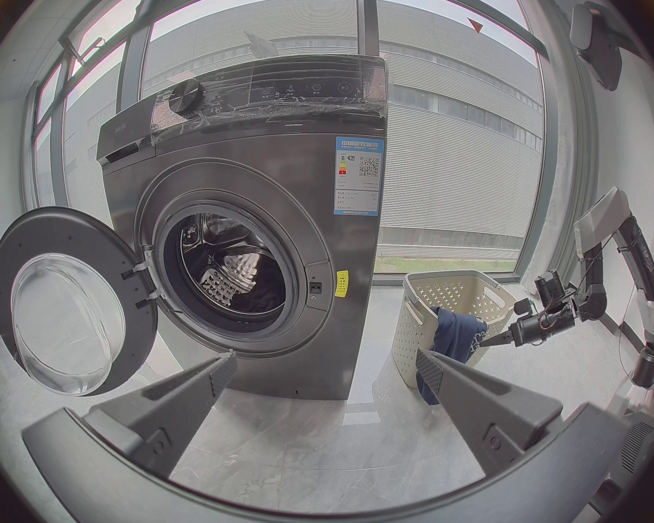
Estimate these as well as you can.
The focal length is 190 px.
From where the camera sits, does the spot at x=458, y=224 lie nearer than the spot at x=352, y=398?
[1] No
[2] Yes
Answer:
1
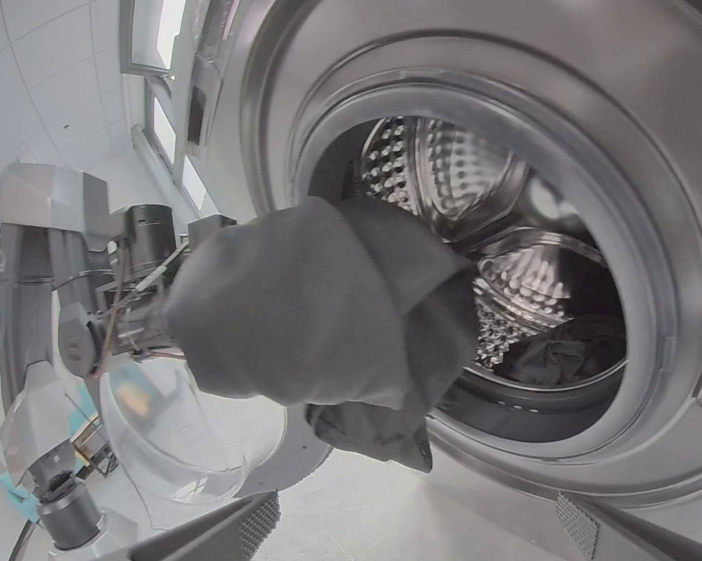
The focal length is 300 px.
From where the camera sits, does the spot at x=158, y=223 lie nearer than the spot at x=637, y=371?
[1] No
[2] Yes
Answer:
1
